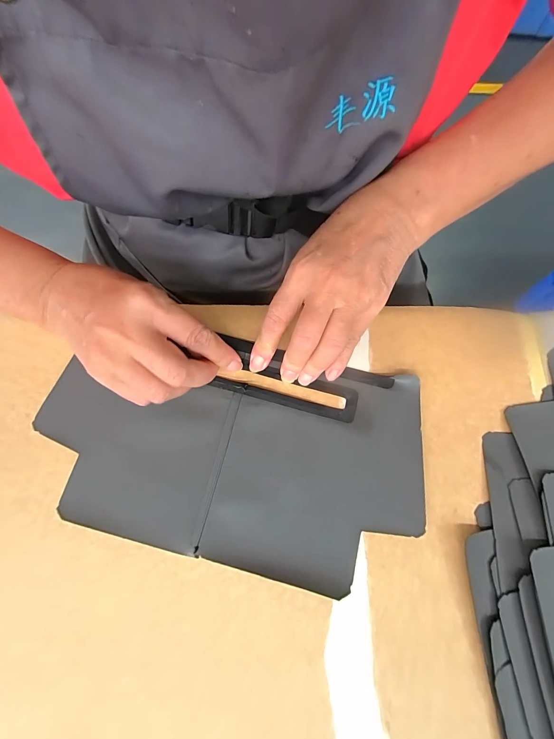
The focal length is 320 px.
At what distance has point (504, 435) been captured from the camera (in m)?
0.254

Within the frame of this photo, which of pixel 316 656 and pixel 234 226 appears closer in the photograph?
pixel 316 656

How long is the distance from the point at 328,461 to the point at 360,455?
25 millimetres

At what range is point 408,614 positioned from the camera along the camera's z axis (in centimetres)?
21.8

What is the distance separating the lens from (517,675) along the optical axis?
0.671ft

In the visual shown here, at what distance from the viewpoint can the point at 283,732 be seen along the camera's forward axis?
19.8 cm

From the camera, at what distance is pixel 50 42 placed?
0.136m

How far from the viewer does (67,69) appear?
14.4 centimetres

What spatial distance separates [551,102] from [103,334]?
0.311 metres

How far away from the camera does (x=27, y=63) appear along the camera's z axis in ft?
0.476

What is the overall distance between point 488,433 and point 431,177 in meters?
0.197

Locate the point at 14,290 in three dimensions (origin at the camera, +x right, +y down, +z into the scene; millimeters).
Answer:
(-177, -53, 213)

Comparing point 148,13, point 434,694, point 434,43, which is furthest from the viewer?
point 434,694

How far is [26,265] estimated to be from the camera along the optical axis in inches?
8.57

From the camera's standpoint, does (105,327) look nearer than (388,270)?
Yes

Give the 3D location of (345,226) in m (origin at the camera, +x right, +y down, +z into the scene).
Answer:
(0.048, -0.099, 0.218)

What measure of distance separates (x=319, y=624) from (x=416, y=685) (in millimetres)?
70

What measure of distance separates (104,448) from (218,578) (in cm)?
12.8

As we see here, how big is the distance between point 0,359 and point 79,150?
0.595 ft

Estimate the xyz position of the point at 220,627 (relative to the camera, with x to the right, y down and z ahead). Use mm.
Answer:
(-38, 174, 213)

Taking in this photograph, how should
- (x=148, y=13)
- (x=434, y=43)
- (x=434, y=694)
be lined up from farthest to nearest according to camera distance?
(x=434, y=694)
(x=434, y=43)
(x=148, y=13)

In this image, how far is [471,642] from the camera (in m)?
0.212

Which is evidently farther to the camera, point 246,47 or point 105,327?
point 105,327
